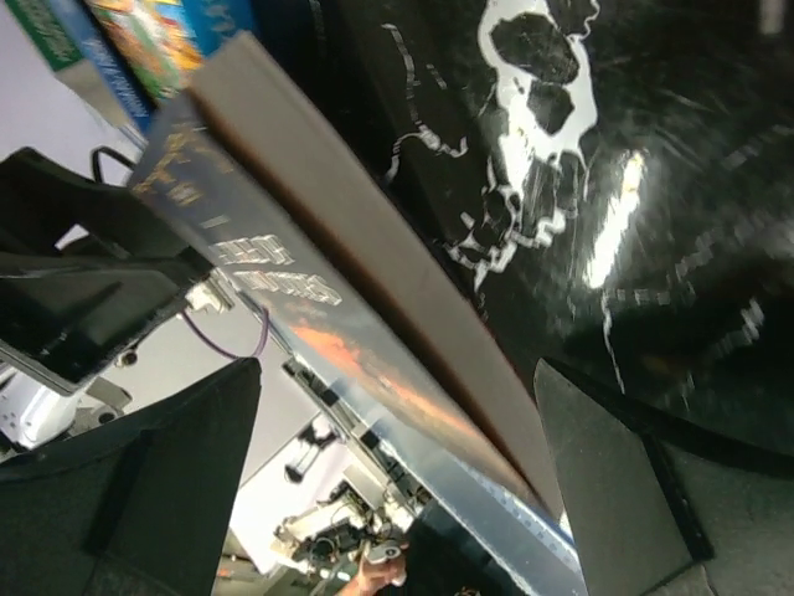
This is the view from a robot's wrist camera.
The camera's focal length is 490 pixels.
Which would be the incorrect pick if the instruction was 'take the one on the right in this view', the dark book located at (243, 167) or the blue book located at (106, 62)?
the blue book
Suppose each object is pasted where the other one was. Is the dark book located at (243, 167) now to the left or right of the blue book located at (106, 62)?
left
If the arm drove the camera straight at either of the blue book located at (106, 62) or the dark book located at (243, 167) at the same speed, which would leave more time to stop before impact?
the blue book
